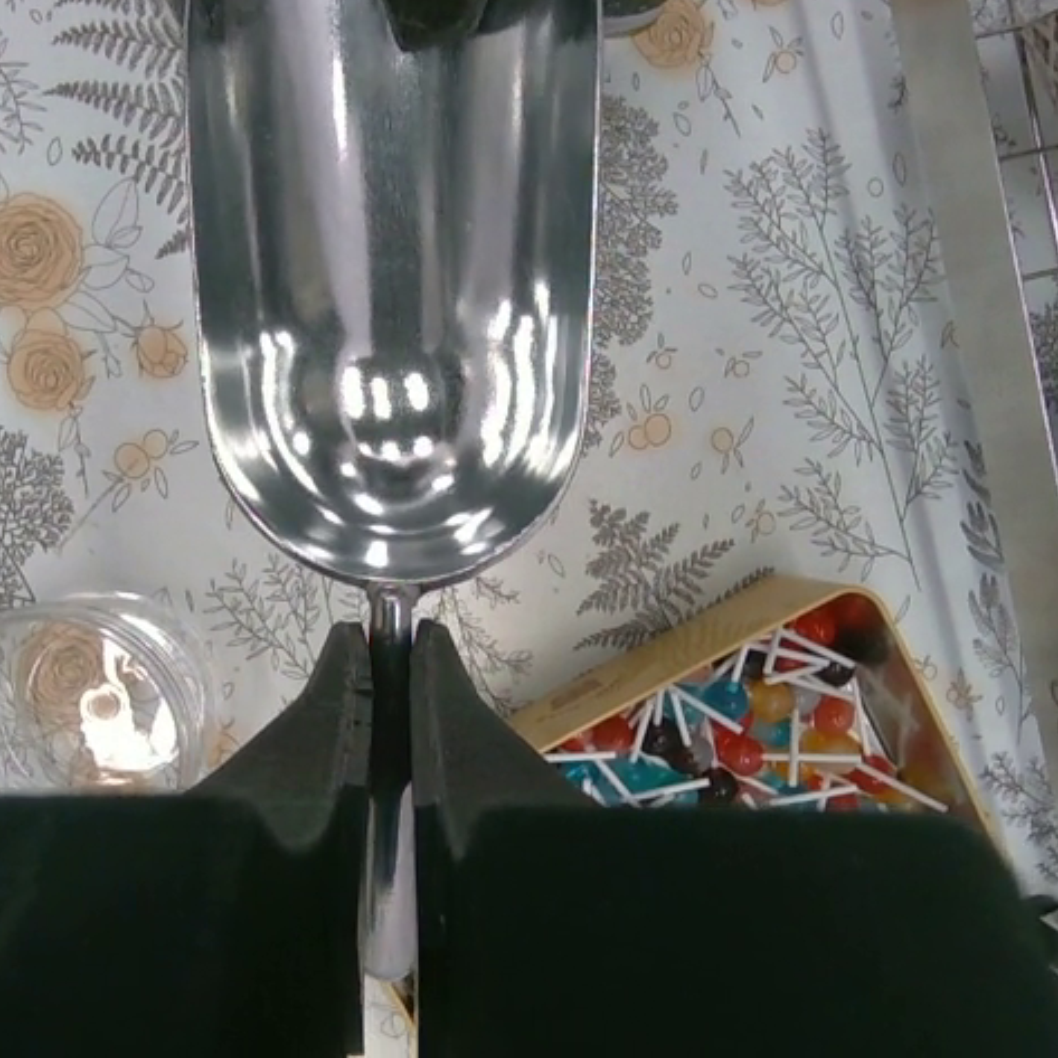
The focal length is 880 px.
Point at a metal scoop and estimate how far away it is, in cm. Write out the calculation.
Location: (392, 202)
Opposite edges: (393, 36), (393, 976)
Apparent size = 976 - 36 = 940 px
Physical size ≈ 13.0 cm
Distance = focal length · physical size / apparent size = 880 · 13.0 / 940 = 12.2 cm
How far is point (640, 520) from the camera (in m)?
0.31
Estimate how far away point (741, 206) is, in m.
0.31
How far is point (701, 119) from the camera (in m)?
0.31
